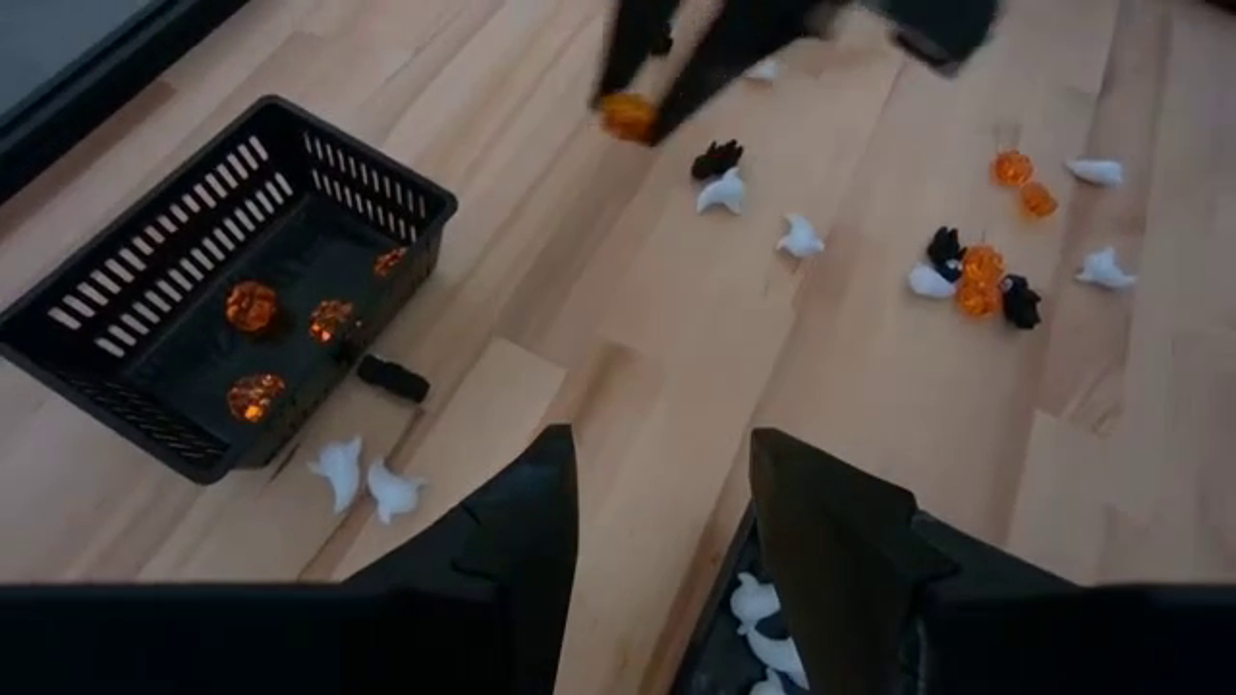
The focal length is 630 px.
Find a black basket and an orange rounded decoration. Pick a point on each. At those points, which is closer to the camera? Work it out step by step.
Black basket: at (290, 203), depth: about 33.0 cm
Orange rounded decoration: at (252, 298), depth: about 29.8 cm
Compare the depths: 29.8 < 33.0
Answer: orange rounded decoration
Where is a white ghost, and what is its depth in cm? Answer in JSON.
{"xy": [1101, 273], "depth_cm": 37.4}
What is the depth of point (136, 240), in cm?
27.1
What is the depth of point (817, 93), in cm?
41.8
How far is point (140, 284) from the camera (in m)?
0.279
